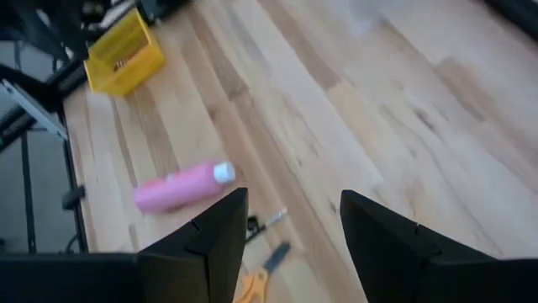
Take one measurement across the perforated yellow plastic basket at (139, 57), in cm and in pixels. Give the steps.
Real span ≈ 12.3 cm
Edges: (103, 35), (140, 81)
Span in the image = √((140 - 103)² + (81 - 35)²) = 59 px
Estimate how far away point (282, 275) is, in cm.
35.5
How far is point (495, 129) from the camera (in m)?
0.309
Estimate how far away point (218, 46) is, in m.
0.501
